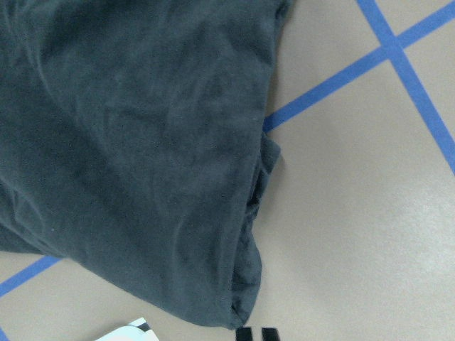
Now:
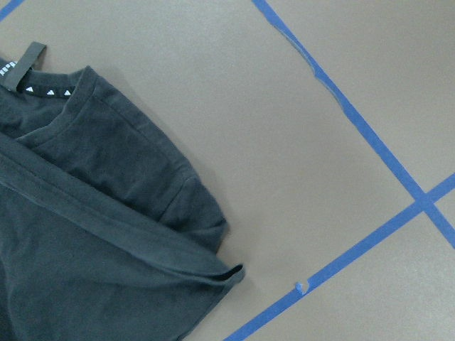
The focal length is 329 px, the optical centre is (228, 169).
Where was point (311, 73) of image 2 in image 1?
out of view
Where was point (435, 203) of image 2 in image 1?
[404, 49]
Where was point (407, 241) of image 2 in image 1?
[361, 95]
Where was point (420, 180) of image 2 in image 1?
[391, 18]
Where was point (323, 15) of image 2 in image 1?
out of view
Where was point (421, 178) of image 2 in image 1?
[394, 16]
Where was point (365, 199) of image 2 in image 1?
[318, 39]
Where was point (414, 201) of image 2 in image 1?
[379, 45]
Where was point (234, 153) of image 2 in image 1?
out of view
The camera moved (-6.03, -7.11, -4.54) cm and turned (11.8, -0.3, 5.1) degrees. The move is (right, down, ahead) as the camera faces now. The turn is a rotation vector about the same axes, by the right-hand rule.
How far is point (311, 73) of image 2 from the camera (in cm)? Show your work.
Same point in image 1: out of view, so can't triangulate
Depth ≈ 29.4 cm
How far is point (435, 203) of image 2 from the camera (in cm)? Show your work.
Same point in image 1: (404, 49)
Lens distortion: small
With the camera's turn undone = (404, 49) rotated by (-11.8, 0.3, -5.1) degrees = (389, 107)
Shift in y = 107 − 203 = -96 px
Pixels from centre = 107 − 169 = -62 px
Depth = (focal length × move down − pixels from centre × move ahead) ÷ shift = (329 × (-7.11) − (-62) × (-4.54)) ÷ (-96) = (-2339.19 − 281.48) ÷ (-96) = -2620.67 ÷ (-96) = 27.3 cm
